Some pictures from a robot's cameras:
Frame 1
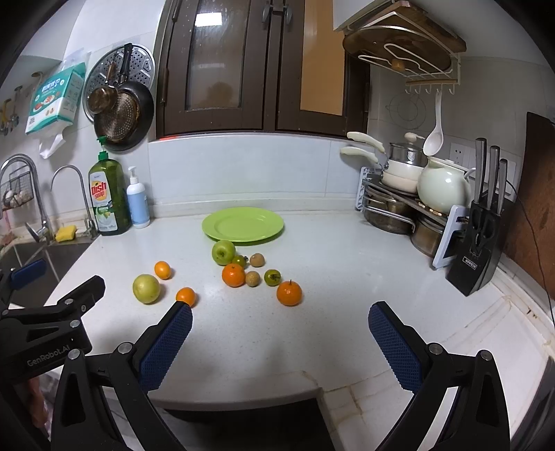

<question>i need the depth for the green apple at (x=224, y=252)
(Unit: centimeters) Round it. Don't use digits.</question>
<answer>Forty-one centimetres</answer>
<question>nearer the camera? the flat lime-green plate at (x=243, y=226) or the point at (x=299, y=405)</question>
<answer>The point at (x=299, y=405)</answer>
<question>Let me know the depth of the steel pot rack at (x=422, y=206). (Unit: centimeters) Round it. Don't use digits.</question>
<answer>Forty-six centimetres</answer>
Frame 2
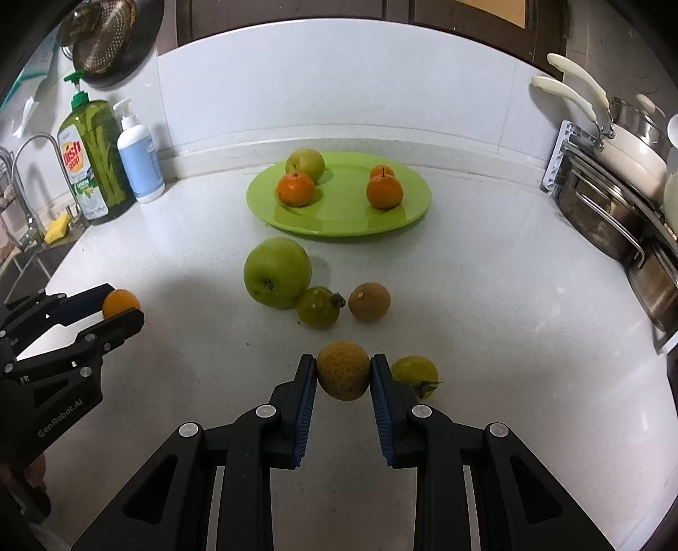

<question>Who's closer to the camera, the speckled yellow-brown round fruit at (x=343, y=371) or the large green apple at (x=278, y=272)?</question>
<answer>The speckled yellow-brown round fruit</answer>
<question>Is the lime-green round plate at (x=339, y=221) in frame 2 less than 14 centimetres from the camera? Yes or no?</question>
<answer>No</answer>
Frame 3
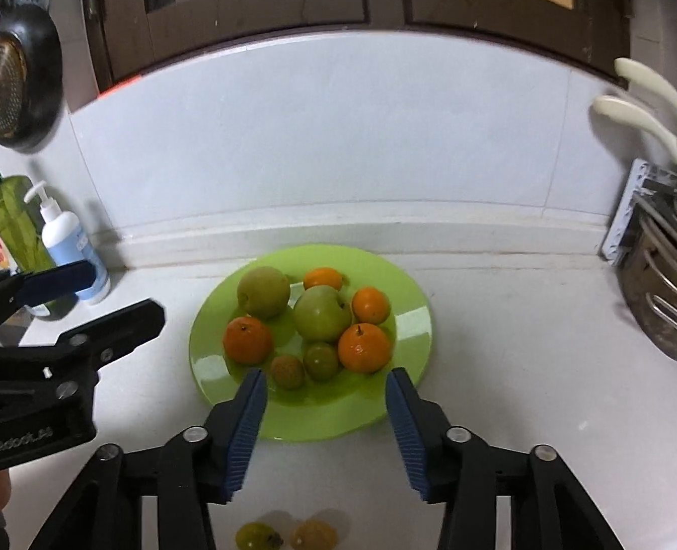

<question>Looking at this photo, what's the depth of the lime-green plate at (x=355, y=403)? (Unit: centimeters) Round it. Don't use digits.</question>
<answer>Twenty-two centimetres</answer>
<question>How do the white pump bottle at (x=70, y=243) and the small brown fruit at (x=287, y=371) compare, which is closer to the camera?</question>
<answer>The small brown fruit</answer>
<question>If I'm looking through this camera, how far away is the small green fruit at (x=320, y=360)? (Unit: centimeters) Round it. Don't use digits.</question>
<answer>Twenty-three centimetres</answer>
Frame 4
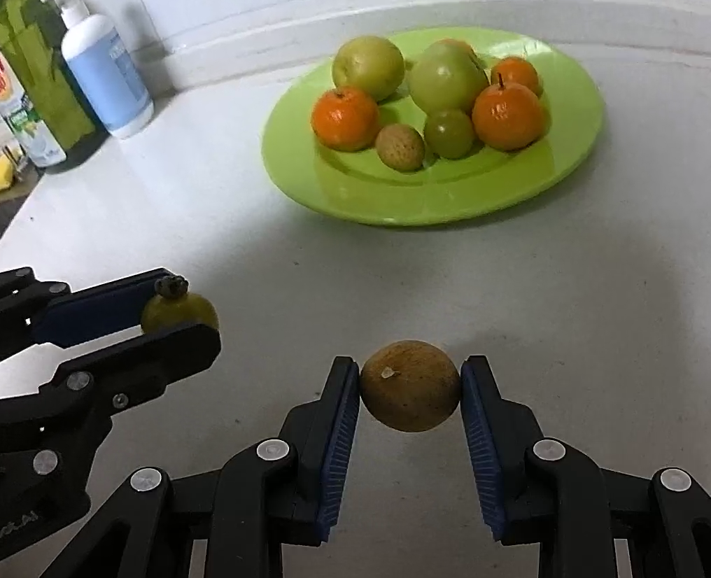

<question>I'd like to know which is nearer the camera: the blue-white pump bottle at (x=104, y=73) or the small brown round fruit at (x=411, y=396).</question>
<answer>The small brown round fruit</answer>
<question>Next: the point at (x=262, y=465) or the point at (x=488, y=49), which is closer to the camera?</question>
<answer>The point at (x=262, y=465)</answer>
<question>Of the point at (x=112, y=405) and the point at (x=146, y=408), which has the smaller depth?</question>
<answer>The point at (x=112, y=405)</answer>
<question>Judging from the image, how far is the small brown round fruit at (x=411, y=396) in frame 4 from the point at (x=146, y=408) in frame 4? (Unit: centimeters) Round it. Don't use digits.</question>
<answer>Sixteen centimetres</answer>
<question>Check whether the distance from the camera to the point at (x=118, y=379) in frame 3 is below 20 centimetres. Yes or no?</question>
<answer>No</answer>
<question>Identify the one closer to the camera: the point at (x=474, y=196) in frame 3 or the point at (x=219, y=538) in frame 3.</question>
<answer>The point at (x=219, y=538) in frame 3</answer>
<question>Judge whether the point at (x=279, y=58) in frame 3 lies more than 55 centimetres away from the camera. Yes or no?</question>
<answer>No</answer>
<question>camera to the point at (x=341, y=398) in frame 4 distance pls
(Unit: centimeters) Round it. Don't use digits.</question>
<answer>Ten centimetres</answer>
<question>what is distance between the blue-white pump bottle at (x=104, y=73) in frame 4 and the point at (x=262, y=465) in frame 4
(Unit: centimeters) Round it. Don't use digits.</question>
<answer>Forty-one centimetres</answer>
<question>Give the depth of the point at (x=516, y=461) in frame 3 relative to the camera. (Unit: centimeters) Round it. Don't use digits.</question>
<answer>Six centimetres</answer>
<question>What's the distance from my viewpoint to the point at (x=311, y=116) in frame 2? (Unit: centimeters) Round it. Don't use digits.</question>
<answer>Thirty-four centimetres</answer>
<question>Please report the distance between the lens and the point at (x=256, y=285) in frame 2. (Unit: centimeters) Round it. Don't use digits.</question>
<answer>Seventeen centimetres</answer>
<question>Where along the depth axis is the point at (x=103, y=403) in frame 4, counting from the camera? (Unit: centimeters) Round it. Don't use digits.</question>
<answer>Ten centimetres</answer>
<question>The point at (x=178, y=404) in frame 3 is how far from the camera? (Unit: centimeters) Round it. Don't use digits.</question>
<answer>Twenty-three centimetres</answer>
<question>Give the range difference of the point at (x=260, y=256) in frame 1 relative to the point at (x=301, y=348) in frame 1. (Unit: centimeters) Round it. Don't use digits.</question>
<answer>Sixteen centimetres</answer>
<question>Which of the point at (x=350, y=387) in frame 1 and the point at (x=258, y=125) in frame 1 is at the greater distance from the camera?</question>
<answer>The point at (x=258, y=125) in frame 1</answer>
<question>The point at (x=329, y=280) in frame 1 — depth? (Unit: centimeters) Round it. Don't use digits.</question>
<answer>Forty centimetres</answer>
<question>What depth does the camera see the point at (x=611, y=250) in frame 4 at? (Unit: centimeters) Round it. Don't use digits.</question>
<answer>Eighteen centimetres</answer>
